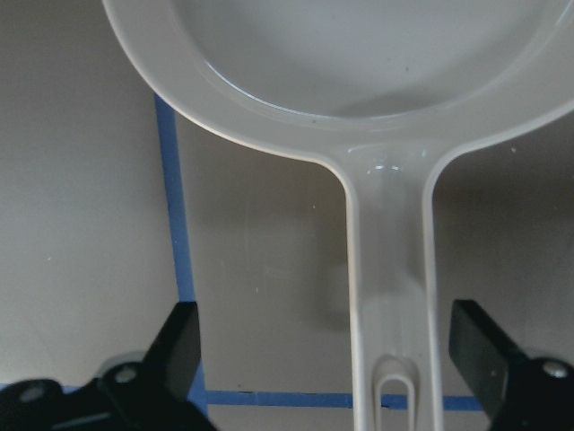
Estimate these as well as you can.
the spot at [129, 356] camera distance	23 centimetres.
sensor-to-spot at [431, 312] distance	17 centimetres.
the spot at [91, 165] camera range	22 centimetres.
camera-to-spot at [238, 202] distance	22 centimetres.
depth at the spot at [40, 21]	21 centimetres.
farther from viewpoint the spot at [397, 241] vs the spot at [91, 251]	The spot at [91, 251].
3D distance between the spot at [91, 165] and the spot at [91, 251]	5 centimetres.
